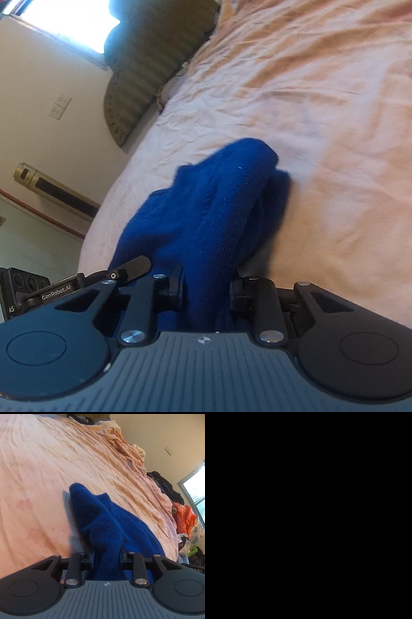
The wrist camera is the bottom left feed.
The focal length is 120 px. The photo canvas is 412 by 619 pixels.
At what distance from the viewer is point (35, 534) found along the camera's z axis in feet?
0.391

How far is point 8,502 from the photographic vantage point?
11.1 centimetres

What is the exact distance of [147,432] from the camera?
1.727m

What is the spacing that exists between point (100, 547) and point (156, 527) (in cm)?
38.0

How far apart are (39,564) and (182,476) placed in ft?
8.000

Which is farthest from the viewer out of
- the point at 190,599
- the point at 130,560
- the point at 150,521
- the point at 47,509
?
the point at 150,521

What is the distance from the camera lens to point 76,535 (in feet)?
0.530

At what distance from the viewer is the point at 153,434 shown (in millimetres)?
1697

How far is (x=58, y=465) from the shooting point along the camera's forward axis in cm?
23.6

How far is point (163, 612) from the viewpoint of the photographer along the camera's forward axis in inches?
1.30

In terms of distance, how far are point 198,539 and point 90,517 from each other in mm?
2391

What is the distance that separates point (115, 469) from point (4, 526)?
520 millimetres

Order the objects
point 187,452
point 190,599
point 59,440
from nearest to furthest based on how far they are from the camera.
point 190,599 → point 59,440 → point 187,452

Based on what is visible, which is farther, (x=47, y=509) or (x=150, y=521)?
(x=150, y=521)

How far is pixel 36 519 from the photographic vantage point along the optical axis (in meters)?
0.131

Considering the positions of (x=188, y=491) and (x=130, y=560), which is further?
(x=188, y=491)

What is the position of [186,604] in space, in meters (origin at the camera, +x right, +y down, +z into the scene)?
(0.040, 0.041, 0.033)

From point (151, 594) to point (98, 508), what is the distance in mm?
128

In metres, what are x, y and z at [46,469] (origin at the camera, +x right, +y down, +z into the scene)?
(-0.110, -0.093, 0.201)

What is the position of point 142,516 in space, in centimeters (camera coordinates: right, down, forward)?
(14.1, -0.1, 40.0)

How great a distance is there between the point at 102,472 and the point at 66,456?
14.5 centimetres

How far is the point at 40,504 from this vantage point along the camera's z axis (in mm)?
147

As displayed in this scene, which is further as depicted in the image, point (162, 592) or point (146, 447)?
point (146, 447)
